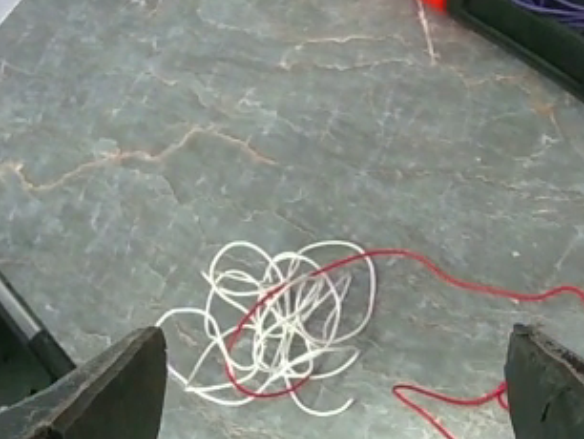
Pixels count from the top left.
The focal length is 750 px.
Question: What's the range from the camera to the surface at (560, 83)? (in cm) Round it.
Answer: 39 cm.

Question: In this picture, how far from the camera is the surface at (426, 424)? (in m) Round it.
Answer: 0.37 m.

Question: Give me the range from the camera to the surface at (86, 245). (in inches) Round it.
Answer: 21 in.

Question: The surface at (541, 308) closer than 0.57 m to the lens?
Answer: Yes.

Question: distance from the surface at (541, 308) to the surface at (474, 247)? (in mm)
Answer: 50 mm.

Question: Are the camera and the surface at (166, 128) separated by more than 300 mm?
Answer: Yes.

